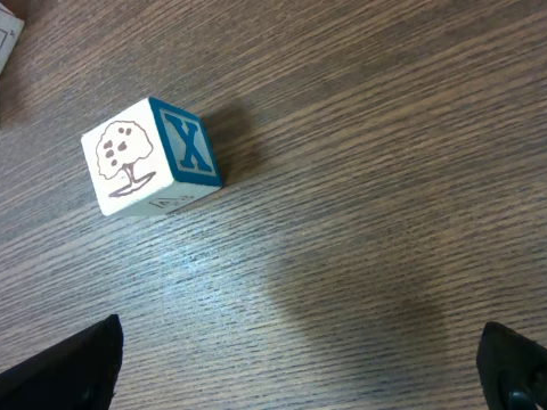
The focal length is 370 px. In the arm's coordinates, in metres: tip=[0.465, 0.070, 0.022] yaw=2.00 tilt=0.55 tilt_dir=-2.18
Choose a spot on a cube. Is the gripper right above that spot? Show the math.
Cube: at (148, 154)
Going straight down, the gripper lands at: (330, 308)
Offset right in the image: about -0.052 m
Offset up in the image: about 0.050 m
Image right, in the arm's axes = (cos(yaw), sin(yaw)) = (cos(2.00), sin(2.00)) = (-0.416, 0.909)
Image up, in the arm's axes = (-sin(yaw), cos(yaw)) = (-0.909, -0.416)
Move = offset right * image right + offset up * image up = -0.052 * (-0.416, 0.909) + 0.050 * (-0.909, -0.416) = (-0.024, -0.068) m
Goal = tip + move = (0.465, 0.070) + (-0.024, -0.068) = (0.441, 0.002) m
Distance to move = sqrt((-0.024)^2 + (-0.068)^2) = 0.072 m
Lined up (within 0.02 m)? 0.072 >= 0.02, so no
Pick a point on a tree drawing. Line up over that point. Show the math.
Tree drawing: at (123, 146)
Going straight down, the gripper lands at: (330, 308)
Offset right in the image: about -0.061 m
Offset up in the image: about 0.053 m
Image right, in the arm's axes = (cos(yaw), sin(yaw)) = (cos(2.00), sin(2.00)) = (-0.416, 0.909)
Image up, in the arm's axes = (-sin(yaw), cos(yaw)) = (-0.909, -0.416)
Move = offset right * image right + offset up * image up = -0.061 * (-0.416, 0.909) + 0.053 * (-0.909, -0.416) = (-0.023, -0.077) m
Goal = tip + move = (0.465, 0.070) + (-0.023, -0.077) = (0.442, -0.007) m
Distance to move = sqrt((-0.023)^2 + (-0.077)^2) = 0.080 m
Lined up to begin with (within 0.02 m)? 0.080 >= 0.02, so no
